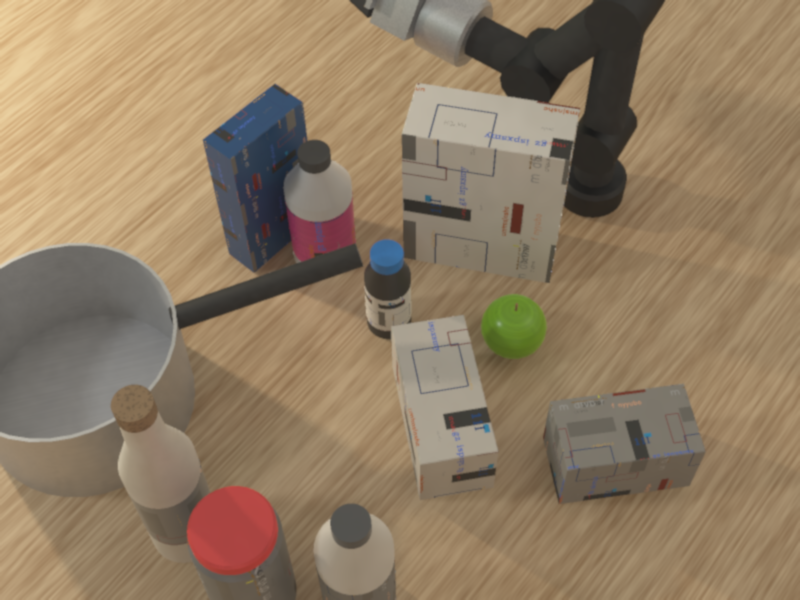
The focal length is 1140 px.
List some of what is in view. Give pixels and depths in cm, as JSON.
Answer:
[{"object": "bottle", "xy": [355, 556], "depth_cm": 83.4}]

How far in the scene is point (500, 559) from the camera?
977 mm

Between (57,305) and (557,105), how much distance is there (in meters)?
0.51

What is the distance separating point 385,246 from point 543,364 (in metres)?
0.20

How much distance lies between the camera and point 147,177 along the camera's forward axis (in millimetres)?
1219

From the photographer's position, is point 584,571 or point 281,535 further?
point 584,571

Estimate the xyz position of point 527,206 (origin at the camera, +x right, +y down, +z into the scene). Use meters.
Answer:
(0.117, -0.086, 1.045)

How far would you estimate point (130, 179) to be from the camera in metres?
1.22

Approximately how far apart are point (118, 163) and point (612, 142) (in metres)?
0.53

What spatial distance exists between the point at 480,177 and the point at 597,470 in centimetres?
27.9

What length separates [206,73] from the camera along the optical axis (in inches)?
51.35

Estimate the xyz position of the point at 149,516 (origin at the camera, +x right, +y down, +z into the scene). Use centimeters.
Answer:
(-19.8, 17.1, 90.0)

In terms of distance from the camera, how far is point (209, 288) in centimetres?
113.8

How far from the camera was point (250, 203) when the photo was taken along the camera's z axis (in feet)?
3.50

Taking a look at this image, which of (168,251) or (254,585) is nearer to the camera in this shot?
(254,585)

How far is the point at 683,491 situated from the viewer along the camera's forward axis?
101.0 centimetres

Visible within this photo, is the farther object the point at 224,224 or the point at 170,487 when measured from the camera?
the point at 224,224

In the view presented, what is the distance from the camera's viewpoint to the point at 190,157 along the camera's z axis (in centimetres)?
123.4
